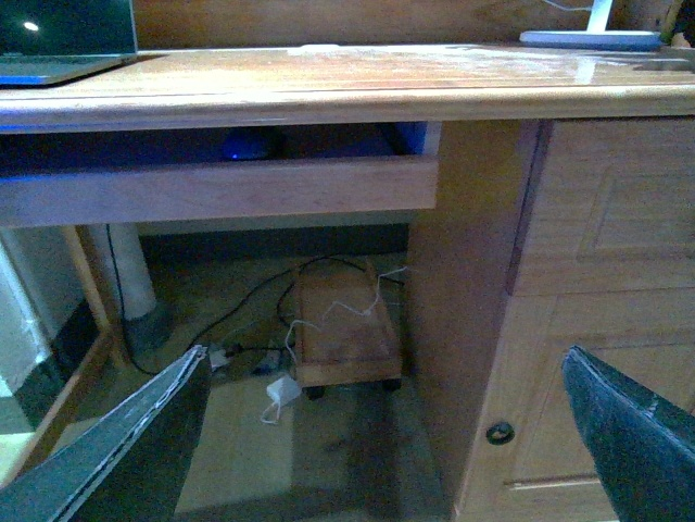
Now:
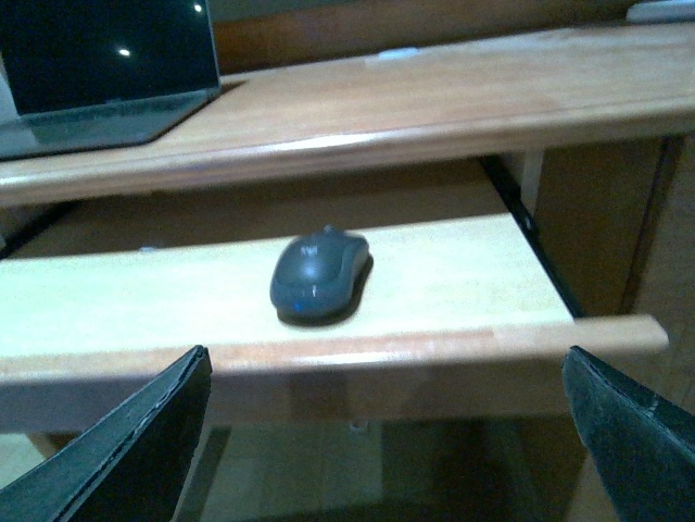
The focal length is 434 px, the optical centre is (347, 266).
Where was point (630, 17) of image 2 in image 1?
[521, 39]
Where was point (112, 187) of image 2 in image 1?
[7, 125]
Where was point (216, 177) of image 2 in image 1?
[128, 124]
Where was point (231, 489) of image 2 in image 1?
hidden
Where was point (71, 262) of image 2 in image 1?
out of view
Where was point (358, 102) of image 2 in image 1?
[277, 73]
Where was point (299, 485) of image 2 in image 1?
[205, 479]
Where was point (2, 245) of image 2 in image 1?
out of view
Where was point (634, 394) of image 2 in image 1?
on the gripper
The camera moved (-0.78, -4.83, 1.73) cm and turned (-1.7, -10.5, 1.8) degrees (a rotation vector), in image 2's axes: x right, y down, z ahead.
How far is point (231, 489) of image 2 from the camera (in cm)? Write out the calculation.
Same point in image 1: hidden, so can't triangulate
Depth ≈ 90.3 cm
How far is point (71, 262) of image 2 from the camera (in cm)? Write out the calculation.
Same point in image 1: out of view, so can't triangulate
Depth ≈ 39.3 cm
